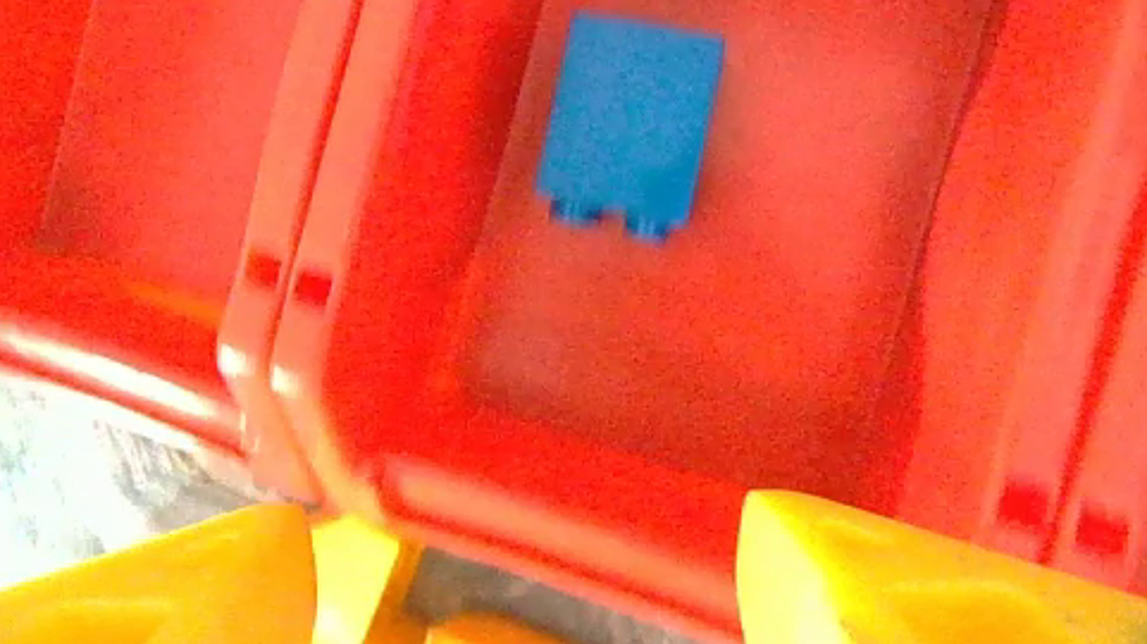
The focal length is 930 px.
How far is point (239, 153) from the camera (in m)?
0.241
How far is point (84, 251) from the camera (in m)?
0.250
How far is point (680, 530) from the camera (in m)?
0.181
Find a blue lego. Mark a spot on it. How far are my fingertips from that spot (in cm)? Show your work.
Where the fingertips would meet: at (526, 544), depth ≈ 9.3 cm
Blue lego: at (633, 120), depth ≈ 18.8 cm
Ahead = object depth − fingertip depth = 18.8 − 9.3 = 9.5 cm
Right of the fingertips ≈ 2.2 cm
Down from the fingertips ≈ -5.0 cm
Total distance = √(ahead² + right² + down²) = √(9.5² + 2.2² + (-5.0)²) = 11.0 cm
